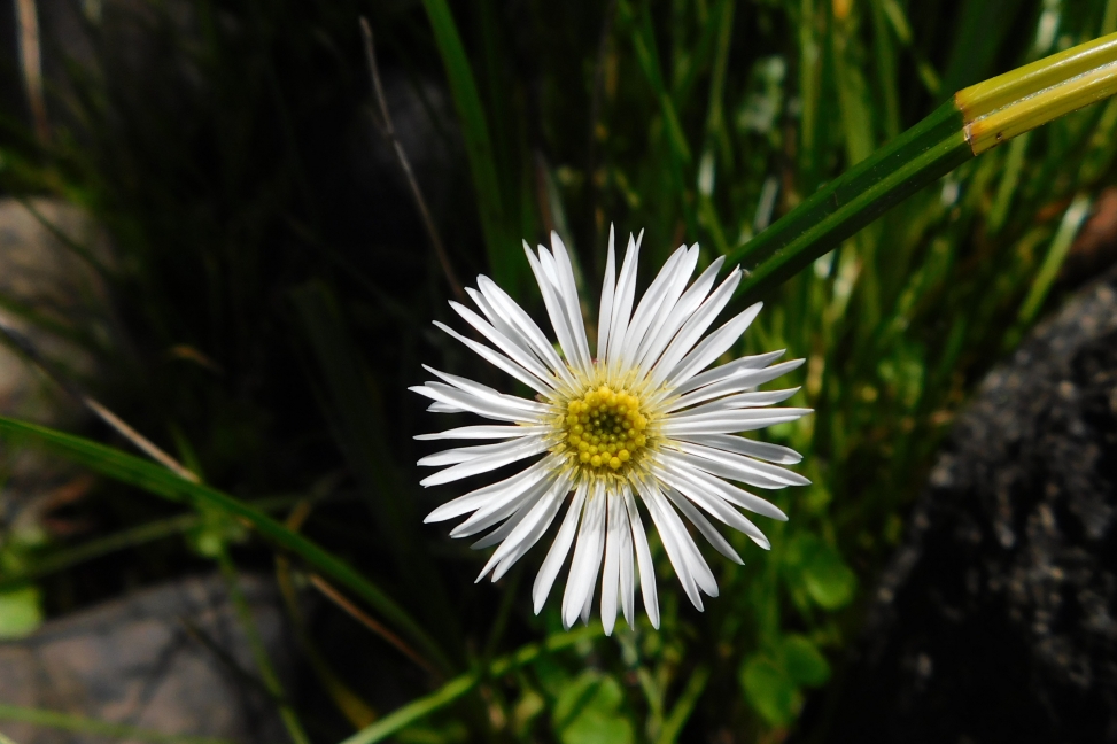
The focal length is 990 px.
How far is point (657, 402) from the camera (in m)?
0.07
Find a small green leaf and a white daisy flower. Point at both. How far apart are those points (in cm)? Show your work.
Small green leaf: pixel (592, 721), depth ~ 7.7 cm
White daisy flower: pixel (613, 429), depth ~ 6.6 cm
Offset in the image plane ~ 2.3 cm
Depth offset = 7.7 - 6.6 = 1.1 cm
Straight-line distance = sqrt(offset in the image plane**2 + depth offset**2) = sqrt(2.3**2 + 1.1**2) = 2.5 cm
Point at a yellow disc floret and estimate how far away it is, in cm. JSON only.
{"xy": [604, 429], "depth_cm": 6.6}
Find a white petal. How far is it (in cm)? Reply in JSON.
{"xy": [613, 560], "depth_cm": 6.0}
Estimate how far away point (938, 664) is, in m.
0.07
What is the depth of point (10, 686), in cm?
9.7
